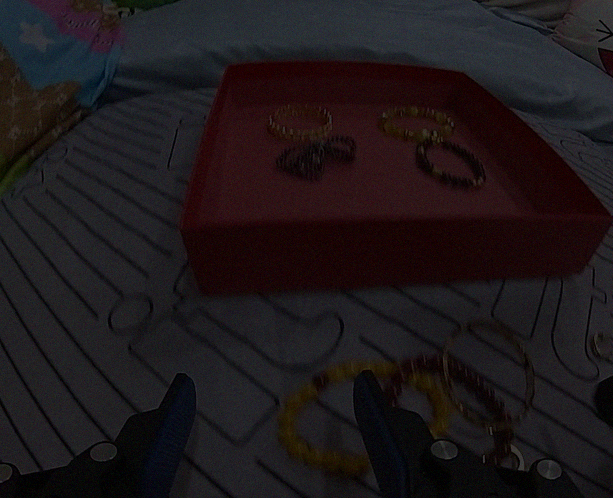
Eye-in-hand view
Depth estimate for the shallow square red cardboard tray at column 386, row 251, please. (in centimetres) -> Depth: 16.9 cm.
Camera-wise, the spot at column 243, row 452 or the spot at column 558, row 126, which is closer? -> The spot at column 243, row 452 is nearer the lens.
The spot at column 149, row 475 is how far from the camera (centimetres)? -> Roughly 6.6 cm from the viewpoint.
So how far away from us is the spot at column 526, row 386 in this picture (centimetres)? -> Estimated at 15.2 cm.
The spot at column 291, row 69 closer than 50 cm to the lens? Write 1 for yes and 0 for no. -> 1
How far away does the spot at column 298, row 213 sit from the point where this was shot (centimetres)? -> It's about 23.2 cm away.
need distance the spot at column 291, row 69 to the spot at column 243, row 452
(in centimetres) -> roughly 32.0 cm
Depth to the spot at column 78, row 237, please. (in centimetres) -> I'd say 21.8 cm.
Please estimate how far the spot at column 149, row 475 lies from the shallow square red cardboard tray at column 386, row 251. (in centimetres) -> It's about 13.4 cm.
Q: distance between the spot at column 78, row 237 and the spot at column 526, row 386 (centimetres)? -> It's about 28.3 cm.
